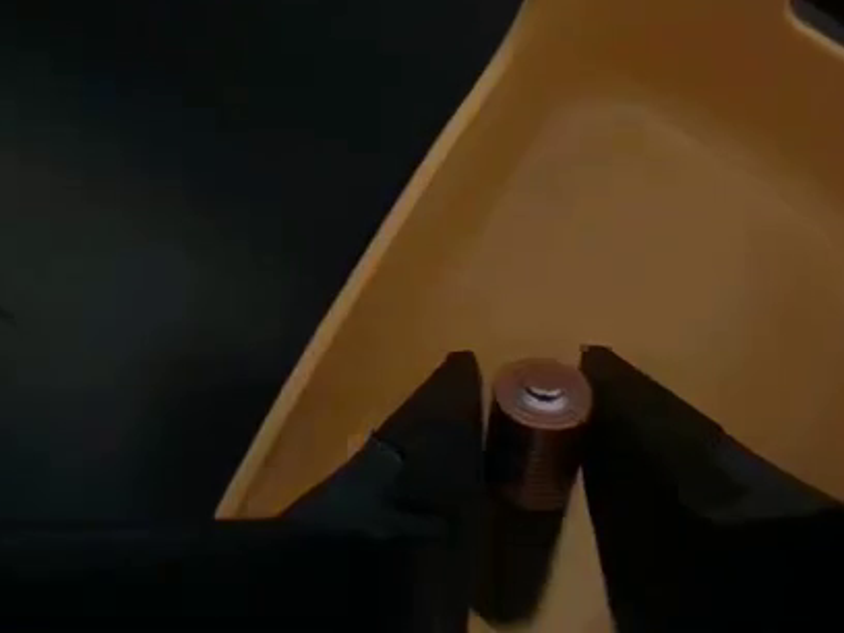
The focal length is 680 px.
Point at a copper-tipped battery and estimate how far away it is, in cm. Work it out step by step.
Pixel: (540, 387)
Edges: (528, 510), (546, 360)
Size in the image = √((546 − 528)² + (510 − 360)²) = 151 px
Actual size ≈ 2.2 cm
Distance from the camera = focal length × actual size ÷ size in the image = 680 × 2.2 ÷ 151 = 9.9 cm
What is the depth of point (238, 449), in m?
0.135
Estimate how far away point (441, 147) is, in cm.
10.0
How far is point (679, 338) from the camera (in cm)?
13.8
